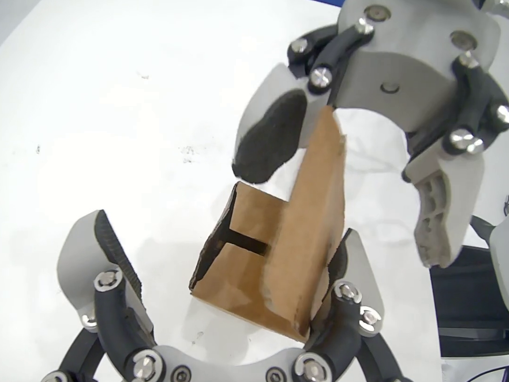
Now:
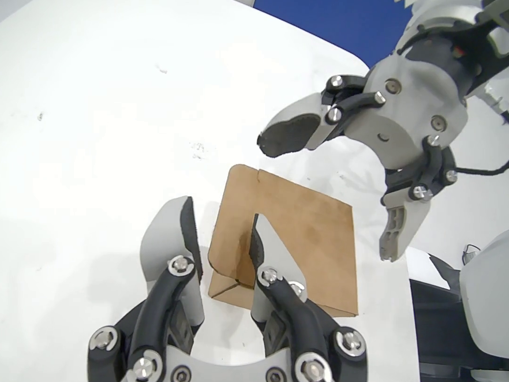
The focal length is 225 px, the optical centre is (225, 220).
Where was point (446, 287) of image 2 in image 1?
[486, 246]
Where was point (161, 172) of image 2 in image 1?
[156, 184]
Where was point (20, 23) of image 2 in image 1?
[5, 58]
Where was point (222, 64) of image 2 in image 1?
[205, 54]
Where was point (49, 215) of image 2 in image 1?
[61, 243]
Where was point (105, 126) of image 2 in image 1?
[97, 147]
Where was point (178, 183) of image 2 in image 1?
[173, 191]
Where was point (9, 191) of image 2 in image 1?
[23, 226]
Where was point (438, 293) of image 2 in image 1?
[480, 254]
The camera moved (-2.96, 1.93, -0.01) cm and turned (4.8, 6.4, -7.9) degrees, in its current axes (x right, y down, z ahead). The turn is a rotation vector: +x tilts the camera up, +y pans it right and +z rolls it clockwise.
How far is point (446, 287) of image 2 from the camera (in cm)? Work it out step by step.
Same point in image 1: (486, 246)
Lens distortion: too large to triangulate
Estimated depth ≈ 68.1 cm
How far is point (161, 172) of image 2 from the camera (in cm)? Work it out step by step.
Same point in image 1: (156, 184)
Lens distortion: small
Corrected for the turn = (156, 184) rotated by (-4.8, -6.4, 7.9) degrees = (133, 191)
Shift in x = 133 - 161 = -28 px
Pixels from centre = 133 - 225 = -92 px
Depth = (focal length * move right - pixels from centre * move ahead) / shift = (225 * (-2.96) - (-92) * (-0.01)) / (-28) = (-666 - 0.92) / (-28) = -666.92 / (-28) = 23.8 cm
